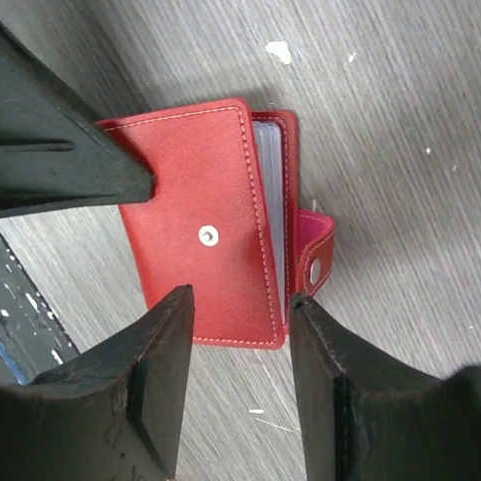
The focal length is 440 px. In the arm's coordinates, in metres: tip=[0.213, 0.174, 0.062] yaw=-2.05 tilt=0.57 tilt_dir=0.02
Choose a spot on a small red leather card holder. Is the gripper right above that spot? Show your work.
Small red leather card holder: pixel (222, 214)
Going straight down, the gripper lands at: (260, 265)
Offset right in the picture ~ -0.016 m
Offset up in the picture ~ 0.020 m
Picture right, in the arm's axes = (cos(yaw), sin(yaw)) = (cos(-2.05), sin(-2.05)) = (-0.461, -0.887)
Picture up, in the arm's axes = (-sin(yaw), cos(yaw)) = (0.887, -0.461)
Move = offset right * picture right + offset up * picture up = -0.016 * (-0.461, -0.887) + 0.020 * (0.887, -0.461) = (0.025, 0.005) m
Target = tip + move = (0.213, 0.174) + (0.025, 0.005) = (0.238, 0.179) m
Length of the move = sqrt(0.025**2 + 0.005**2) = 0.025 m
Lined up (within 0.02 m)? 0.025 >= 0.02, so no
